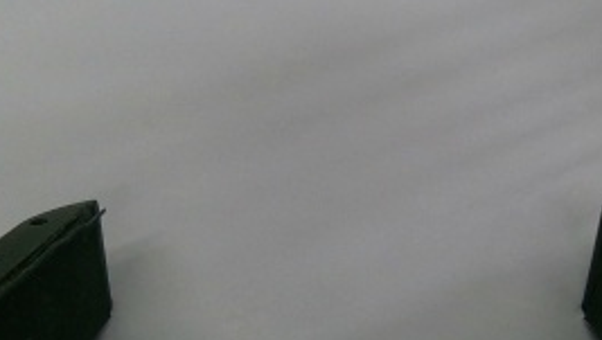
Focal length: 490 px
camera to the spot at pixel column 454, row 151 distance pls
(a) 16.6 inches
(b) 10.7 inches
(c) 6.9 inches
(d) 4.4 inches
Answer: (d) 4.4 inches
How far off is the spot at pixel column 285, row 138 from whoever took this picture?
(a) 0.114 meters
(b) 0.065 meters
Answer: (a) 0.114 meters
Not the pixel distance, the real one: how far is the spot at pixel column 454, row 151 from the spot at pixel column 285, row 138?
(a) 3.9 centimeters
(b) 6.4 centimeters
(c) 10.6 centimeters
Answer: (a) 3.9 centimeters
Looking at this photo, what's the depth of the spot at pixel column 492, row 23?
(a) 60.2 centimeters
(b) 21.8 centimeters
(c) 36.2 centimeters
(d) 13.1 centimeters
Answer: (d) 13.1 centimeters
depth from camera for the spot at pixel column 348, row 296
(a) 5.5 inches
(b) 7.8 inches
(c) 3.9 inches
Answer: (c) 3.9 inches
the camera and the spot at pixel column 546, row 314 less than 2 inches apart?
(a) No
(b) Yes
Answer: (a) No
